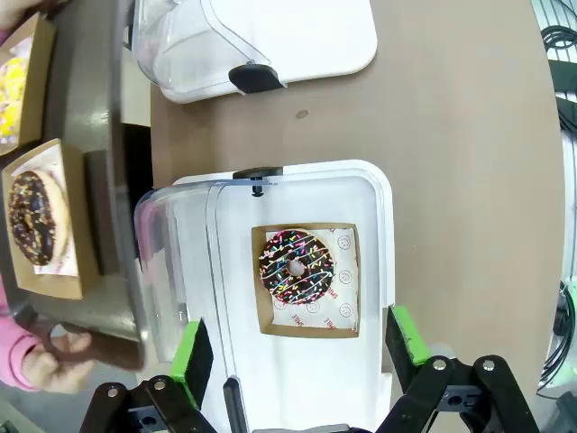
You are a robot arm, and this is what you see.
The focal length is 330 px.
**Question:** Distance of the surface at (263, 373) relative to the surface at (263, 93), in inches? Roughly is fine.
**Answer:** ~16 inches

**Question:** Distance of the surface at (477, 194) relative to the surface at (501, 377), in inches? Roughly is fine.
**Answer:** ~13 inches

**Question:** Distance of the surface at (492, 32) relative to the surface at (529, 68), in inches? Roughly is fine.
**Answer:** ~3 inches

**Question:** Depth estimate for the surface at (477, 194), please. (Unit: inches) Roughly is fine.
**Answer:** ~14 inches

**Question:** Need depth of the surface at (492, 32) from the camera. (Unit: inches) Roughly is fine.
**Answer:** ~13 inches

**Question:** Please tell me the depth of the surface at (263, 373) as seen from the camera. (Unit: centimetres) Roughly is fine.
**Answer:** ~45 centimetres

